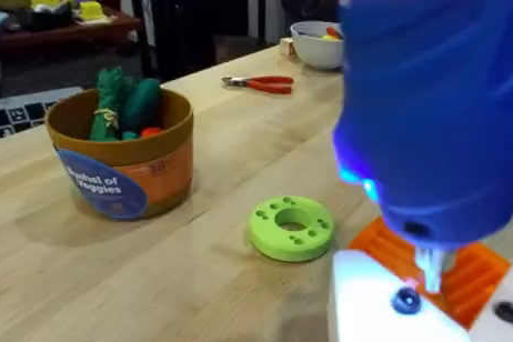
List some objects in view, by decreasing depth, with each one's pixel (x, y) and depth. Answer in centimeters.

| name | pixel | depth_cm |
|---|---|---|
| small wooden block | [285, 44] | 91.3 |
| white bowl | [314, 51] | 81.4 |
| red pliers | [275, 84] | 76.1 |
| green toy vegetable | [140, 108] | 44.4 |
| green toy vegetable | [113, 87] | 43.4 |
| green plastic ring | [290, 228] | 43.2 |
| brown toy vegetable basket | [141, 177] | 38.7 |

